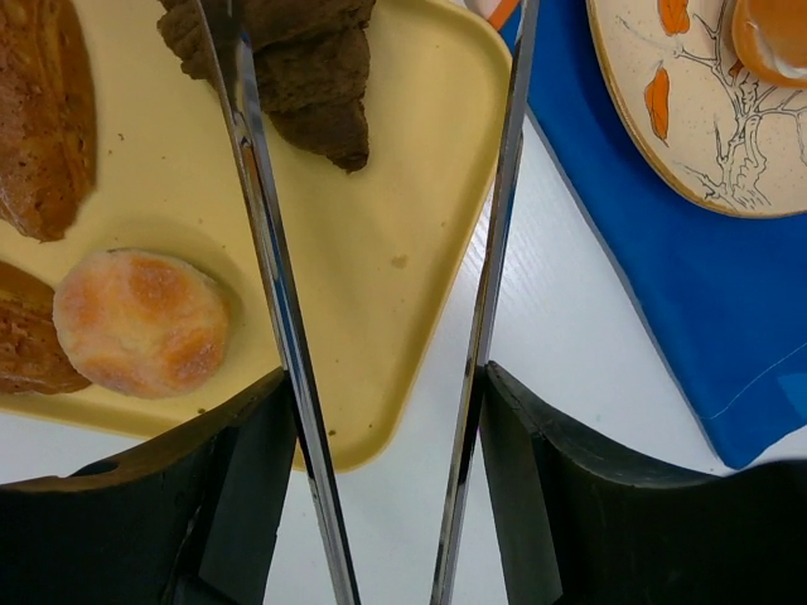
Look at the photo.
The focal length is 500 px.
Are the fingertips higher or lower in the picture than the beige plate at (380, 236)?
In the picture, the fingertips appear lower than the beige plate at (380, 236).
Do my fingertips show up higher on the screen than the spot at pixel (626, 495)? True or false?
True.
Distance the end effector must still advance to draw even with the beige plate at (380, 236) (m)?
I'd say 0.087m.
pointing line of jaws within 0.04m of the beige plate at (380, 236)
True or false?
True.
